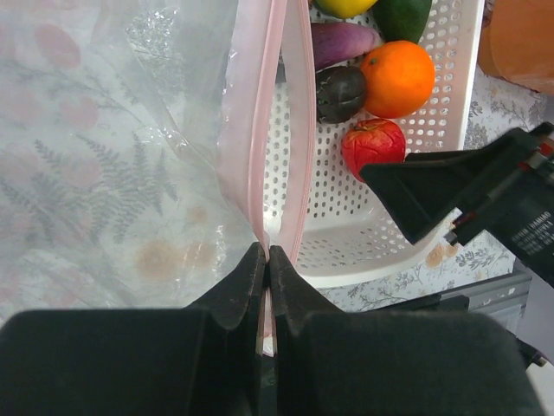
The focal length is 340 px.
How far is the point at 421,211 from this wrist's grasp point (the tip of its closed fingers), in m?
0.158

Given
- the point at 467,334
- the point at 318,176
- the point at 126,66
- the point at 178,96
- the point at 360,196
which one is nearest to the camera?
the point at 467,334

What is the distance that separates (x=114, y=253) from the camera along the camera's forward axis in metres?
0.307

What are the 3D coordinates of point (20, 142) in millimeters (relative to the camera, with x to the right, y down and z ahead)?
(-193, -53, 258)

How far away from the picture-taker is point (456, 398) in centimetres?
2.9

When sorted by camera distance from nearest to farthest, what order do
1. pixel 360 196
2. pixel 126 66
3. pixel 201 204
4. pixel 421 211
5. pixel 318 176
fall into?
pixel 421 211 → pixel 126 66 → pixel 201 204 → pixel 318 176 → pixel 360 196

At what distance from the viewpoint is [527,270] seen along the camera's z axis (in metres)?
0.656

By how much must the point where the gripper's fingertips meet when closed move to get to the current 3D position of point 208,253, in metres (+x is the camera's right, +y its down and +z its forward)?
(-0.062, 0.025, 0.198)

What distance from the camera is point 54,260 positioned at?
0.285 m

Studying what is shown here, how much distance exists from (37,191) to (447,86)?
1.322 ft

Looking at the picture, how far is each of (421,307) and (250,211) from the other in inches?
19.43

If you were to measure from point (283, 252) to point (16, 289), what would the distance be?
0.266m

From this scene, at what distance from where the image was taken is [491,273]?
0.601 meters

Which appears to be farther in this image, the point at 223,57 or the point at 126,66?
the point at 223,57

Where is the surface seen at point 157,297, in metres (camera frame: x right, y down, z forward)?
(-0.111, 0.085, 0.333)

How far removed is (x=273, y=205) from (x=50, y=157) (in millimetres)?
206

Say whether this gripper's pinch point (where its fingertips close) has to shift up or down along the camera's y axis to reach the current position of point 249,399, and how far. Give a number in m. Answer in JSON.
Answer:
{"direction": "down", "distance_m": 0.022}

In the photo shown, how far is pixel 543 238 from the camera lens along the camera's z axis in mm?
226

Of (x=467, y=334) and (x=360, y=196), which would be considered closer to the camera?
(x=467, y=334)

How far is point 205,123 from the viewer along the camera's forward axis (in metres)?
0.318

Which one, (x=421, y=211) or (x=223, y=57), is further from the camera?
(x=223, y=57)

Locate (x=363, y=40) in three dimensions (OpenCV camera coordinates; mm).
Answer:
(92, -168, 332)

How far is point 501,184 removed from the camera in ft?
0.717

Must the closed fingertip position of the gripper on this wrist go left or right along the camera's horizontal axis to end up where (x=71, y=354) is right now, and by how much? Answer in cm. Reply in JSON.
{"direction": "left", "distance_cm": 1.7}

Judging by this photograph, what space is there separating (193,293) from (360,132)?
239mm

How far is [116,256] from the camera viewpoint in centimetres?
30.8

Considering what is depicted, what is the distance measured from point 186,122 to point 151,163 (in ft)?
0.160
